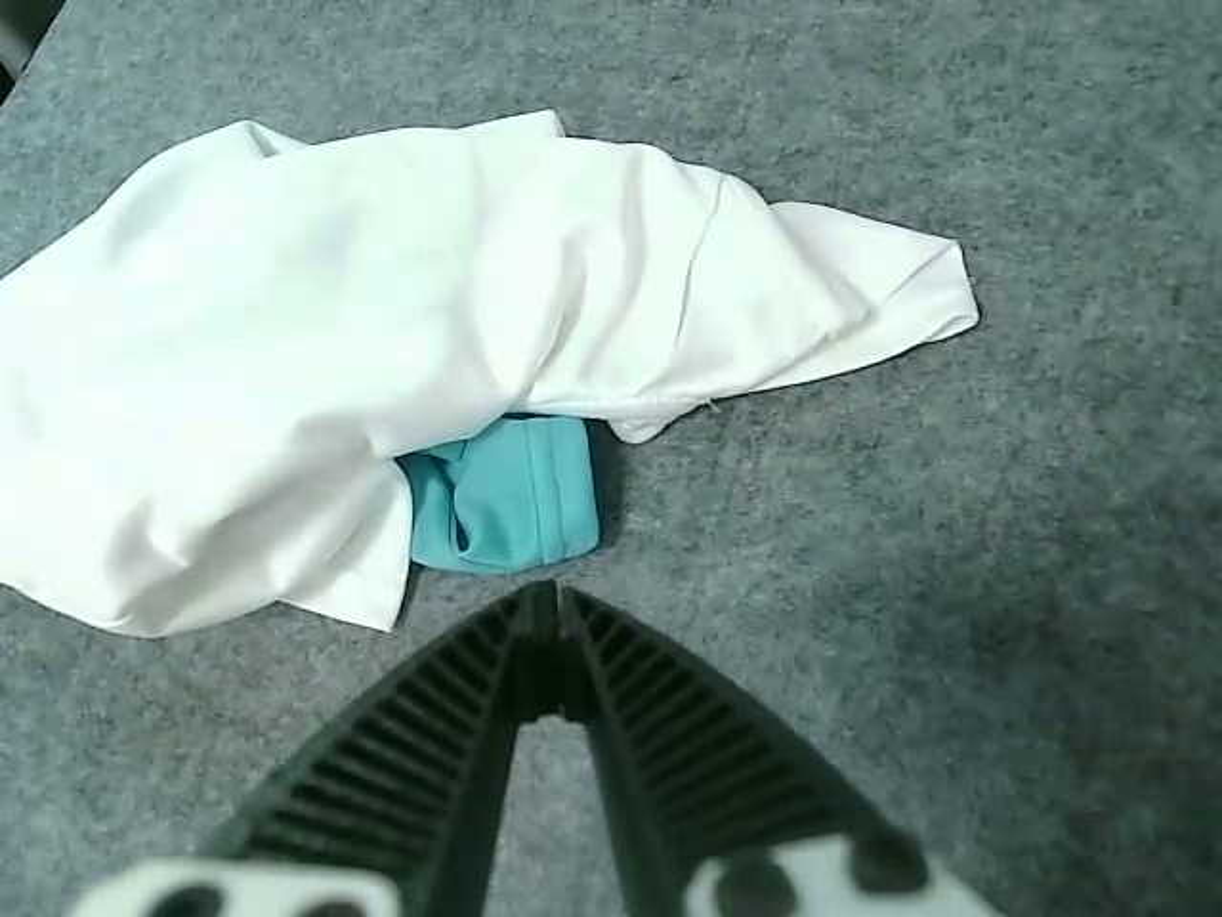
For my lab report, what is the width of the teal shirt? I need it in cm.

5.8 cm

